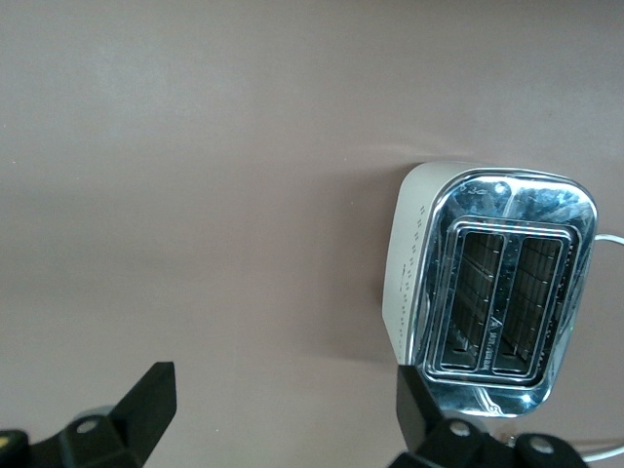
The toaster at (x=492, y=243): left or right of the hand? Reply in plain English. Right, as far as I can tell.
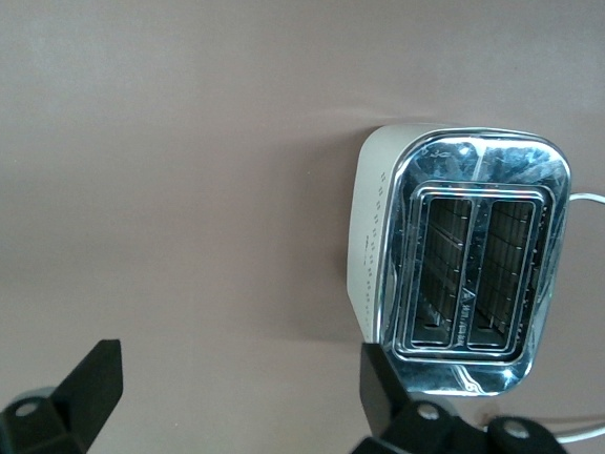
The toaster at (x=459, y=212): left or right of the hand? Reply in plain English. Right, as far as I can tell.
